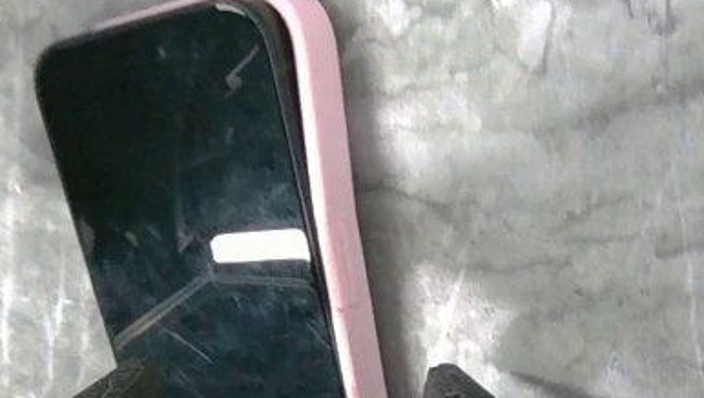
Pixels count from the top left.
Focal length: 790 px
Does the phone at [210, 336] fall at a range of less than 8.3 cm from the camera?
no
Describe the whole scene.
A phone with a dark, glossy screen lies tilted on a mottled grey surface, with a pink case along its edge. A bright white reflection and some scratches or smudges show on the screen. The dark tips of a gripper poke in at the bottom of the view.
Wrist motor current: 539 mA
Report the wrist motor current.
The wrist motor current is 539 mA.
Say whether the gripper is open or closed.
The gripper is open, with its two tips spread apart.
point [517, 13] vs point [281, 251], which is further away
Point [281, 251] is the more distant one.
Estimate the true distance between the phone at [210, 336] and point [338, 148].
Approximately 5.4 cm.
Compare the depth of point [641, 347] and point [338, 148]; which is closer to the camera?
Looks like point [641, 347].
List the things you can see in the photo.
A dark-screened phone, a pink case, a mottled grey surface and two dark gripper tips are in view.
